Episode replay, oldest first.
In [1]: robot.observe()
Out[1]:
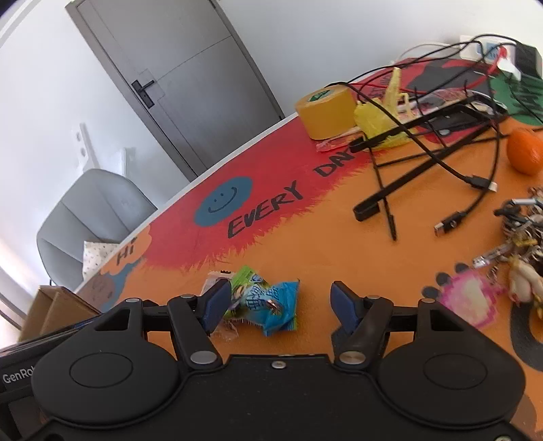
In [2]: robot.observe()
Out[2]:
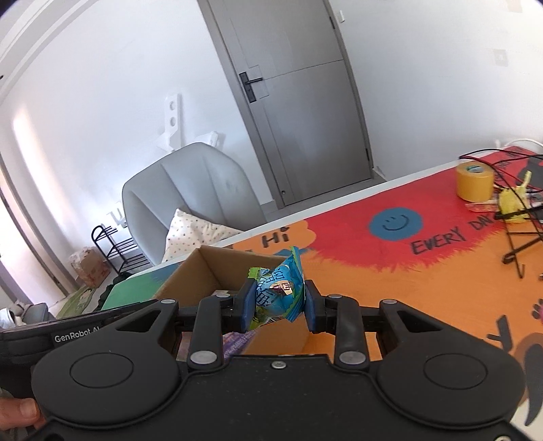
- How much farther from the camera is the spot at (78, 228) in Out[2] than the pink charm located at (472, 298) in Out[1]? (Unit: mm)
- 1859 mm
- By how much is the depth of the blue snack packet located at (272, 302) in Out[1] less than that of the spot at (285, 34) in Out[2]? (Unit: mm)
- 1261 mm
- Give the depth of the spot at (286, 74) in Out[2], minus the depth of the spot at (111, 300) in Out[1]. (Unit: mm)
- 1264 mm
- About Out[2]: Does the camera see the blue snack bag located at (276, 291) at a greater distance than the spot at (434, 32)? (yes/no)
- no
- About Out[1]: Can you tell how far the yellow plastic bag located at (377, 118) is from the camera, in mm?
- around 242 mm
